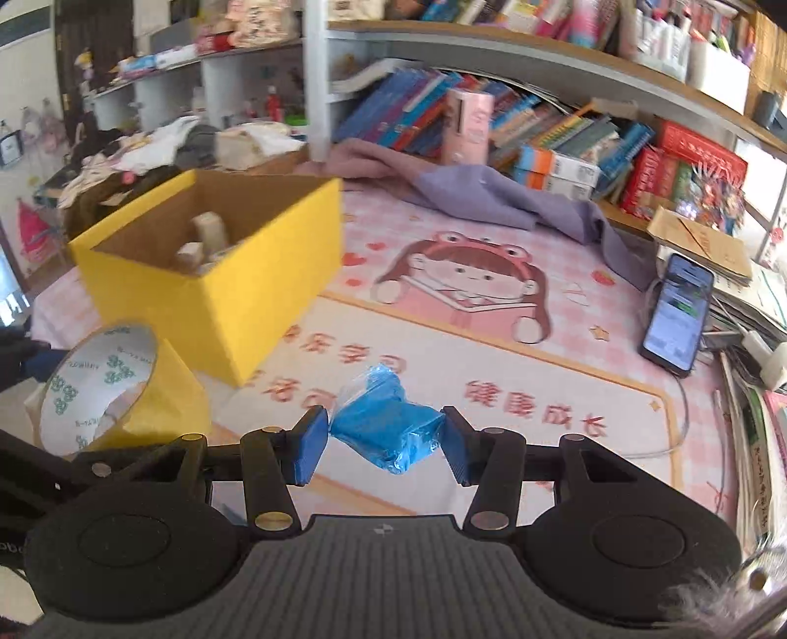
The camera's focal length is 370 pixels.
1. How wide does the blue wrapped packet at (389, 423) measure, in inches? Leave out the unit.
1.1
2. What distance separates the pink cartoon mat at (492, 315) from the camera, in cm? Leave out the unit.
39.3
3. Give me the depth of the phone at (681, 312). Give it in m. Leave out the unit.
0.336
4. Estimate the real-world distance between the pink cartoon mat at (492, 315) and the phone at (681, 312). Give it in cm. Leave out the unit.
25.0
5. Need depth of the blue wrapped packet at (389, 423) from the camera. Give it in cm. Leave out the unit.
13.4
